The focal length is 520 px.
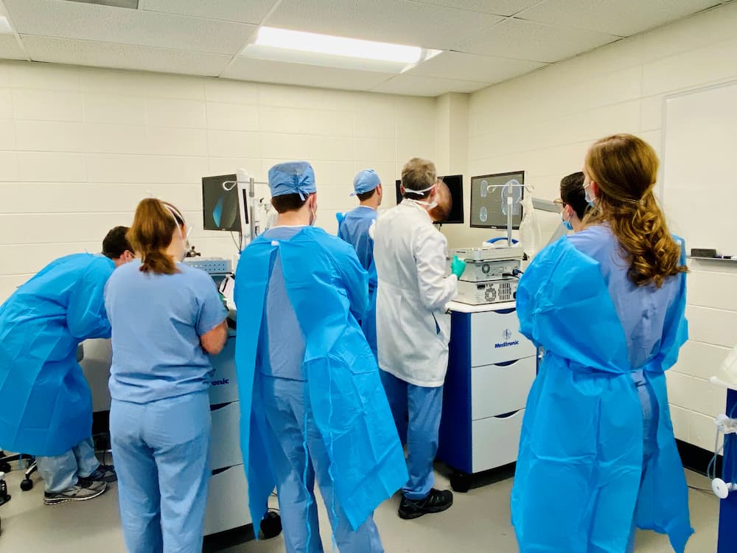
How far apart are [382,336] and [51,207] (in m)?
2.43

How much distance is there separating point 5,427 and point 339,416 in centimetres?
178

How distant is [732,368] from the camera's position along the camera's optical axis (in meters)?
1.57

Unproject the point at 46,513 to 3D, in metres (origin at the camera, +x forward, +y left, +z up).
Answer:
(2.60, 1.60, -1.18)

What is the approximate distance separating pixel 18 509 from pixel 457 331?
239cm

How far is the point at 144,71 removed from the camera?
3.60 metres

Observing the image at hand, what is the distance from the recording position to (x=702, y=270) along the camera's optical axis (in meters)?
2.81

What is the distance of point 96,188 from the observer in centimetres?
354

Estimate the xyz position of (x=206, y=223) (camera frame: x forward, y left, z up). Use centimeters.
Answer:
(346, 107, 35)

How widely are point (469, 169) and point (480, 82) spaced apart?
2.46ft

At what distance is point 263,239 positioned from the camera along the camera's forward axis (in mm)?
1760

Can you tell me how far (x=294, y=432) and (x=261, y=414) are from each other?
5.8 inches

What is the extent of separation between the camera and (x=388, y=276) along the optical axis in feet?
8.41

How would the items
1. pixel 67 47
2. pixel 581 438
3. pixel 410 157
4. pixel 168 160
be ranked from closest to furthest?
pixel 581 438 < pixel 67 47 < pixel 168 160 < pixel 410 157

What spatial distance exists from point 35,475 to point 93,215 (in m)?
1.64

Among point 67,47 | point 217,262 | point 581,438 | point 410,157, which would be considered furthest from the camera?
point 410,157

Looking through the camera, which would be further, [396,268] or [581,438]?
[396,268]

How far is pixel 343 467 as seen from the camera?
1.70 meters

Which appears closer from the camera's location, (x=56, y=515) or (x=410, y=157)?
(x=56, y=515)

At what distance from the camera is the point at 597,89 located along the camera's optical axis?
3338 mm

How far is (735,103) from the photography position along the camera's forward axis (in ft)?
8.50

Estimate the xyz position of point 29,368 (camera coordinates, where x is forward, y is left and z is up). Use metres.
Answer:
(2.43, 1.57, -0.43)

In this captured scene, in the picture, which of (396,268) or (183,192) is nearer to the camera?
(396,268)
